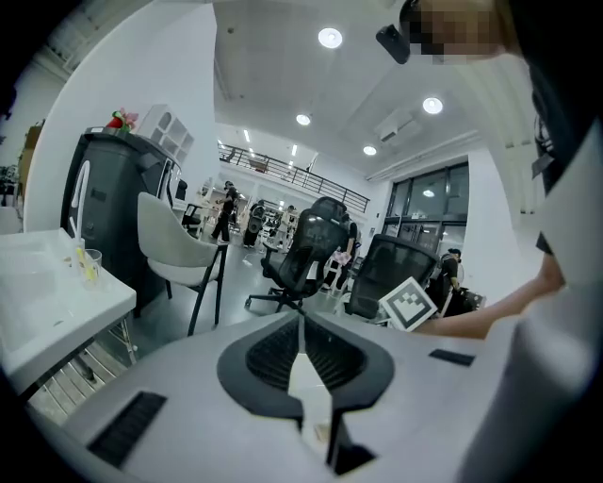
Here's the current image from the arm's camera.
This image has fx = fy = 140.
### How far is it from the point at [191, 298] over to the point at [337, 152]? Use m. Use a full sentence.
A string stretched from the point at [191, 298] to the point at [337, 152] would measure 7.02 metres.

### What is the Euclidean distance between the point at [310, 116] and the point at [382, 126]? Use m. Use a full sentence.
The point at [310, 116] and the point at [382, 126] sit about 2.69 metres from each other.

### In this photo, does the point at [256, 126] lie less than 8 metres from the point the shot was taken from?
Yes

### Need depth of the point at [310, 116] from the camera. Use m. Use a full sentence.
The point at [310, 116] lies at roughly 4.43 metres from the camera.

### Straight-line distance, the point at [256, 126] to the point at [260, 192]? Use m. Use a full sentence.
Going straight from the point at [256, 126] to the point at [260, 192] covers 3.03 metres.

### The point at [191, 298] or the point at [419, 267], which one's closer? Use a full sentence.
From the camera's viewpoint, the closer of the point at [419, 267] and the point at [191, 298] is the point at [419, 267].

